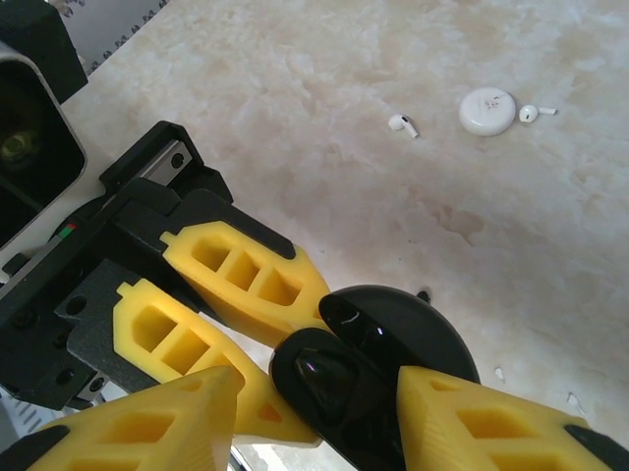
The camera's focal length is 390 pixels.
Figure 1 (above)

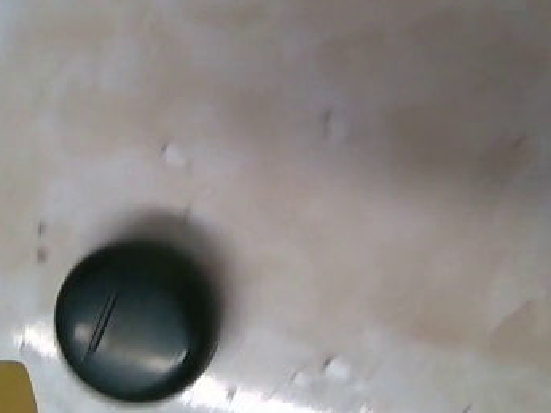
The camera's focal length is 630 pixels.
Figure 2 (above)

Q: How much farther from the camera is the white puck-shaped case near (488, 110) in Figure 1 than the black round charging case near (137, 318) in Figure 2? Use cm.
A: 17.4 cm
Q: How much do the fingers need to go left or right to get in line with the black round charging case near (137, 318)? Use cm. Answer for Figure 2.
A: left: 5.0 cm
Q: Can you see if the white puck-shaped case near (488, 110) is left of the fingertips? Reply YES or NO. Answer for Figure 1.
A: NO
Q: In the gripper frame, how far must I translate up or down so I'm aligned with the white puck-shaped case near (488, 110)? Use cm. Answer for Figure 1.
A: up: 2.6 cm
